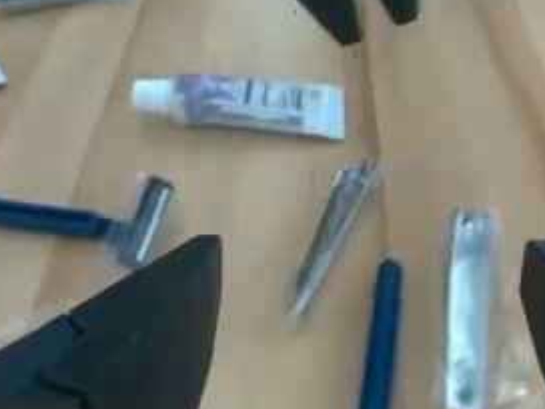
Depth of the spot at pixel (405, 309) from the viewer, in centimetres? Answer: 24.3 centimetres
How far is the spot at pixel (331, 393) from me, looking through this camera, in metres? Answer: 0.226 metres
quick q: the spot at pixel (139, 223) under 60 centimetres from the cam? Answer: yes
